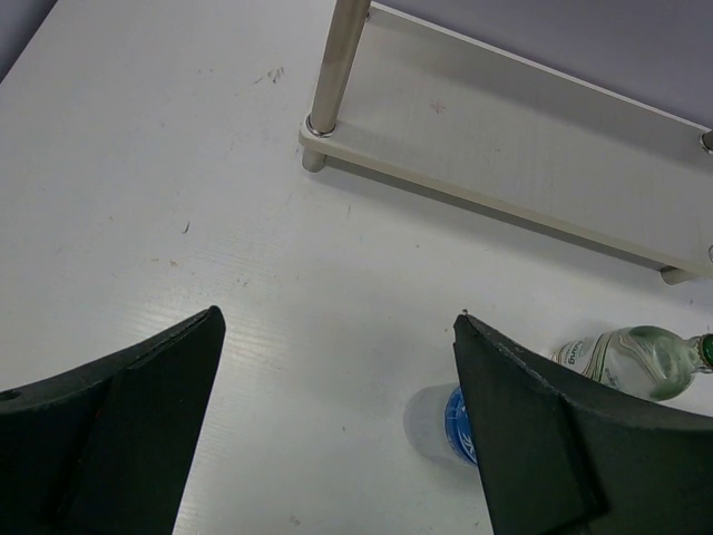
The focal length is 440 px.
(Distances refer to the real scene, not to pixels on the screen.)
**The spot at (x=126, y=427) to the spot at (x=114, y=303), how far?**
approx. 34.2 cm

**Estimate the depth separation of the spot at (x=264, y=173) relative to the spot at (x=126, y=427).**
approx. 37.2 cm

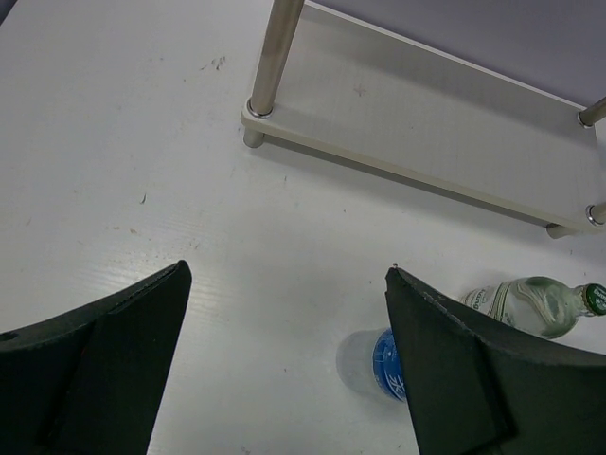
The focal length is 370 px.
**The spot at (x=489, y=361) to the spot at (x=367, y=124), how far?**
approx. 40.1 cm

**Estimate the depth separation of the spot at (x=254, y=151) relative to the spot at (x=489, y=361).**
approx. 39.4 cm

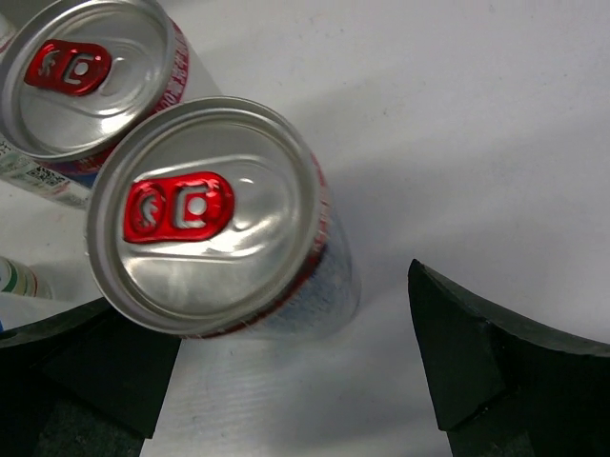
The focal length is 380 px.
**The spot at (x=380, y=99) to the spot at (x=532, y=347), how far?**
approx. 18.6 cm

**Estimate the depth separation of the spot at (x=333, y=49) relative to the spot at (x=436, y=291).**
approx. 12.6 cm

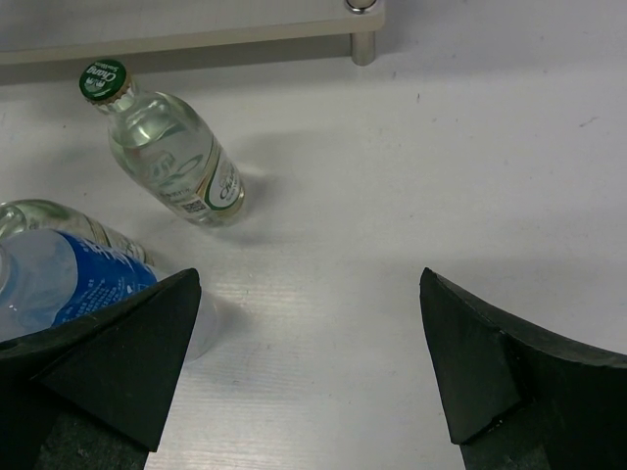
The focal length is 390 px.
**The spot at (x=338, y=337) to the spot at (x=325, y=399), how far?**
approx. 4.7 cm

